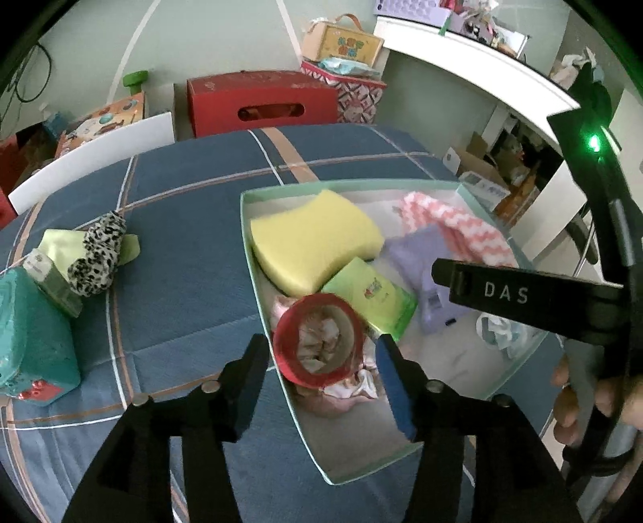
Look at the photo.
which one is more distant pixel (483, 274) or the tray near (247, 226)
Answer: tray near (247, 226)
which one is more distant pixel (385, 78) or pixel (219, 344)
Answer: pixel (385, 78)
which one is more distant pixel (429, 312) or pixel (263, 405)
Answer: pixel (429, 312)
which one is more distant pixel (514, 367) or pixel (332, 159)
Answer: pixel (332, 159)
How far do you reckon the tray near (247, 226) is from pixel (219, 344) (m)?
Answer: 0.095
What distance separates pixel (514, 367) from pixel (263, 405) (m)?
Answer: 0.219
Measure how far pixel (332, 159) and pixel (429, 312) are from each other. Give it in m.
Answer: 0.248
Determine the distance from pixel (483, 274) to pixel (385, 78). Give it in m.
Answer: 0.995
